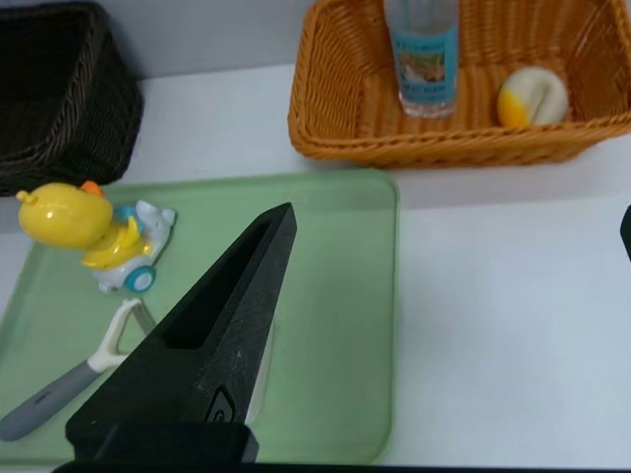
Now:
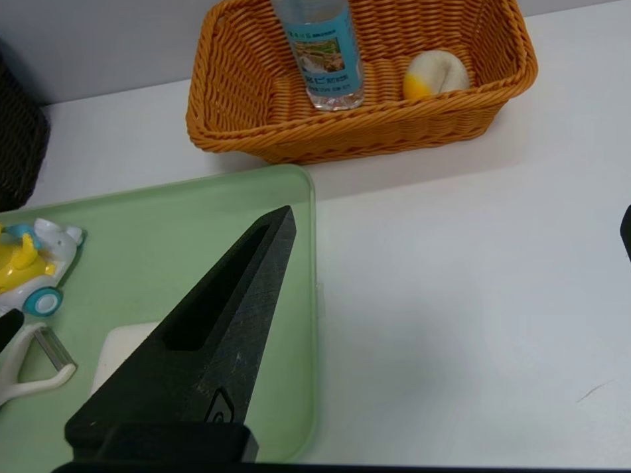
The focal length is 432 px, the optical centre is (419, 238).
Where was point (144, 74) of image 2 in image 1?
[236, 58]
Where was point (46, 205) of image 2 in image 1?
[142, 183]
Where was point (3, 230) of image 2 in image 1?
[113, 212]
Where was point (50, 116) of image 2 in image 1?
[145, 91]
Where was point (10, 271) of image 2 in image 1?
[116, 250]
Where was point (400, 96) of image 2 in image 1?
[493, 112]
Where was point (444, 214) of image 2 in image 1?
[528, 239]
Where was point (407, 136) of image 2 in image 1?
[499, 156]
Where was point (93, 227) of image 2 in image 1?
[184, 209]
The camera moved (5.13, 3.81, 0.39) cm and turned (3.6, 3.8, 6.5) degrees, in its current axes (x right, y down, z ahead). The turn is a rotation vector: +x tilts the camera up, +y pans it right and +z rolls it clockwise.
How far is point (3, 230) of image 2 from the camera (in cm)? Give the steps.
Same point in image 1: (113, 212)
Lens distortion: small
With the camera's turn undone = (113, 212) rotated by (-3.6, -3.8, -6.5) degrees = (68, 277)
Disparity in x = 68 - 3 = 65 px
Pixels from centre = 68 - 419 = -351 px
Depth = (focal length · move right - pixels from centre · move ahead) / disparity = (432 · 5.13 - (-351) · 0.39) / 65 = (2216.16 - (-136.89)) / 65 = 2353.05 / 65 = 36.2 cm
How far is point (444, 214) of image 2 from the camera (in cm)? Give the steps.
Same point in image 1: (528, 239)
Lens distortion: small
With the camera's turn undone = (528, 239) rotated by (-3.6, -3.8, -6.5) degrees = (499, 255)
Disparity in x = 499 - 444 = 55 px
Pixels from centre = 499 - 419 = 80 px
Depth = (focal length · move right - pixels from centre · move ahead) / disparity = (432 · 5.13 - 80 · 0.39) / 55 = (2216.16 - 31.2) / 55 = 2184.96 / 55 = 39.7 cm
